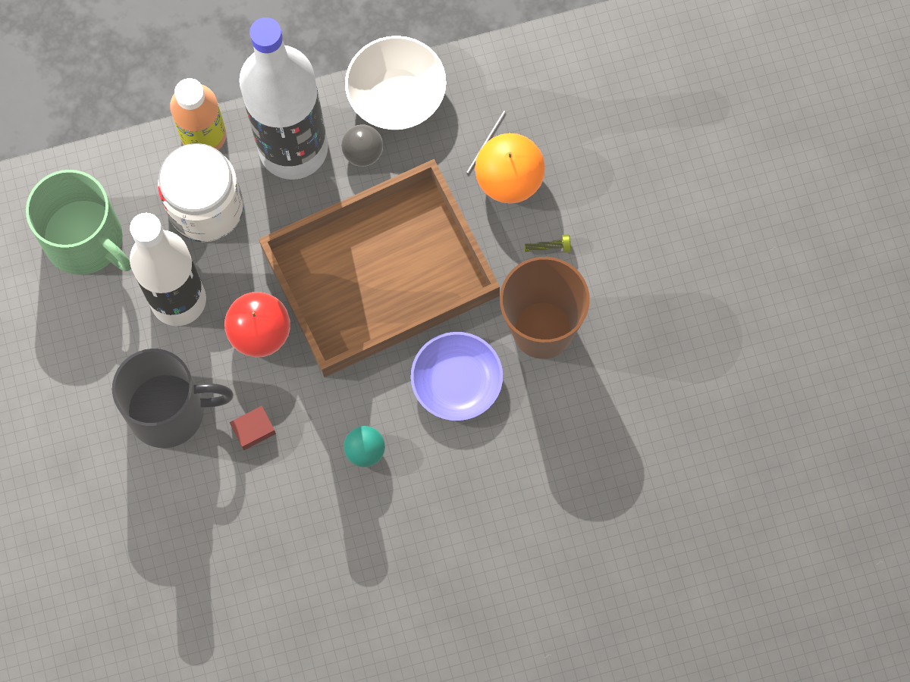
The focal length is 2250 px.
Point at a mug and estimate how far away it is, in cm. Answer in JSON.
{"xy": [162, 398], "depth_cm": 236.5}
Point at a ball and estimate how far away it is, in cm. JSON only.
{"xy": [362, 145], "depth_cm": 240.0}
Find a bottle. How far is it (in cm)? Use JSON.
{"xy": [283, 104], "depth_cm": 224.9}
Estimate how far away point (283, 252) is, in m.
2.409
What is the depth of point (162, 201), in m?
2.352
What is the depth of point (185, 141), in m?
2.419
